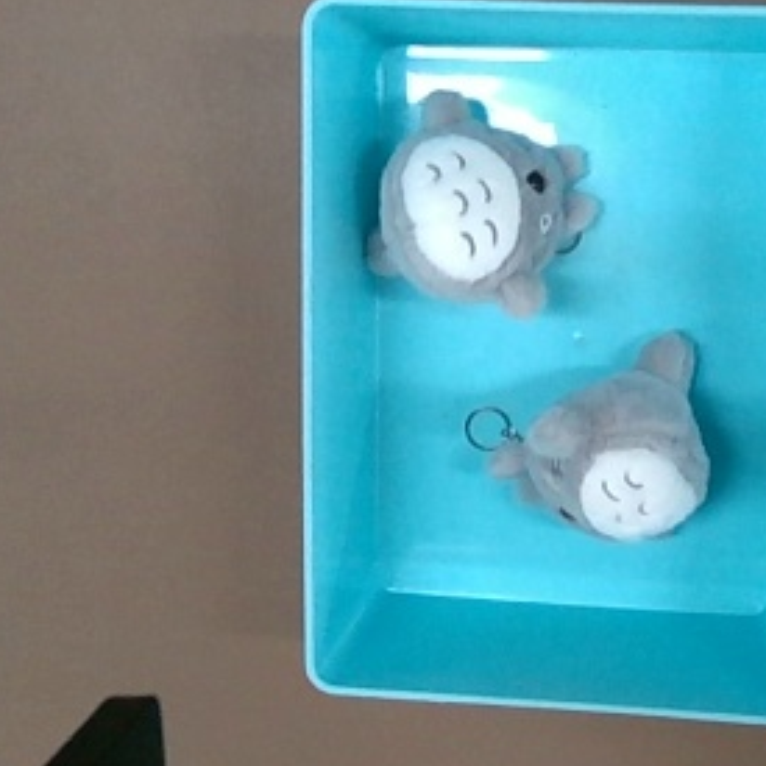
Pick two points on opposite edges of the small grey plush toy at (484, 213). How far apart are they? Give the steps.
Actual span ≈ 9.7 cm
Edge pixels: (385, 169), (561, 247)
Span in pixels = √((561 - 385)² + (247 - 169)²) = 193 px
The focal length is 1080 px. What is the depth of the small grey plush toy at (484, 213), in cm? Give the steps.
Depth = focal length × actual span / span in pixels = 1080 × 9.7 / 193 = 54.3 cm
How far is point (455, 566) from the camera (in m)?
0.610
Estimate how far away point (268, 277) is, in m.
0.584
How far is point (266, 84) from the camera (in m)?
0.565
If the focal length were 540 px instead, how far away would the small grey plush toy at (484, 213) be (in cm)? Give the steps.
Depth = focal length × actual span / span in pixels = 540 × 9.7 / 193 = 27.1 cm
